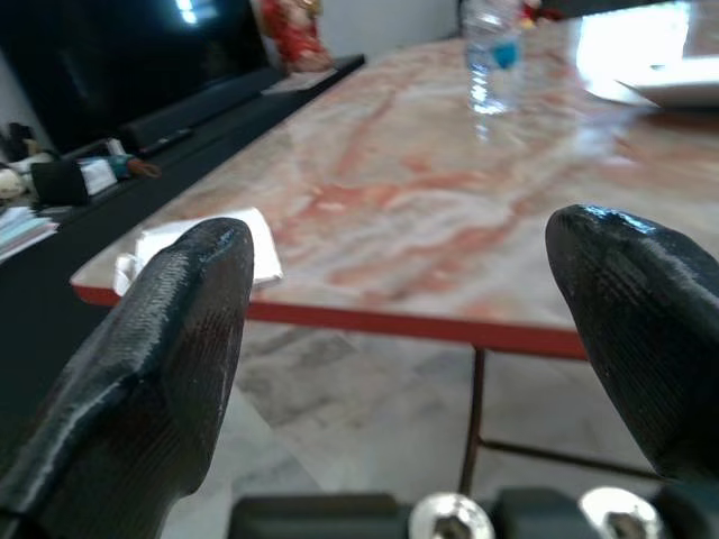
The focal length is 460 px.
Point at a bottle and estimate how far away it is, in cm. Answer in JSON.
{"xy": [490, 21], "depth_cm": 42.5}
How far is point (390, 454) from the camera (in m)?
0.920
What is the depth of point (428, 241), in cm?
28.9
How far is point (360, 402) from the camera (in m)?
1.042
